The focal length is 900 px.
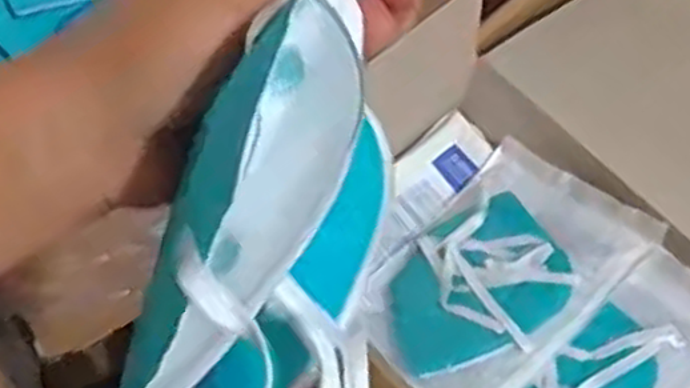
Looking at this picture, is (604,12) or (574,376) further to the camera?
(604,12)

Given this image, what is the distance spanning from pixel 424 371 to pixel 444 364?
0.041 ft

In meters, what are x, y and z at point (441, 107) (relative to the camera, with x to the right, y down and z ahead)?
(0.068, -0.061, 0.632)

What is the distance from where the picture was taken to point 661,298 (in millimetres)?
560

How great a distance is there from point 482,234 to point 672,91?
0.192m

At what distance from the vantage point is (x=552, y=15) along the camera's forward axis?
0.665 metres

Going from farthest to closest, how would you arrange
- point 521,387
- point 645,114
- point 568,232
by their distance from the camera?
point 645,114
point 568,232
point 521,387

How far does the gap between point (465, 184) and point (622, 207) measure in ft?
0.354

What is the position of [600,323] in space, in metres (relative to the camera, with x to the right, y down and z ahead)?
(0.155, 0.079, 0.549)

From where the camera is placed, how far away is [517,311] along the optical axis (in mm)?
552

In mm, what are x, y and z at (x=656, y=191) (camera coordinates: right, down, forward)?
(218, -2, 637)

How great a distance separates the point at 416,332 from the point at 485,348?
4.4cm

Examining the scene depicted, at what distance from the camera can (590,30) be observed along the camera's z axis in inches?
26.35

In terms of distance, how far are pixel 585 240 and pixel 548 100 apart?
0.108 metres

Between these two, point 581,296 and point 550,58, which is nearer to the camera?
point 581,296

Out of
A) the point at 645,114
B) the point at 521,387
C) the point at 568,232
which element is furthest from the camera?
the point at 645,114

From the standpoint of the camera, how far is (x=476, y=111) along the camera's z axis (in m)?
0.641

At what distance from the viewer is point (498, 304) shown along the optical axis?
0.557 metres

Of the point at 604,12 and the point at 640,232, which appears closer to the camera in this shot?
the point at 640,232

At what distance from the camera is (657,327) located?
0.548 metres

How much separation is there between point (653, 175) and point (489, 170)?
0.118 meters

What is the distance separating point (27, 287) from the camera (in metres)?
0.577

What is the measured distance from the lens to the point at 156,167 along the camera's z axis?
0.252 meters
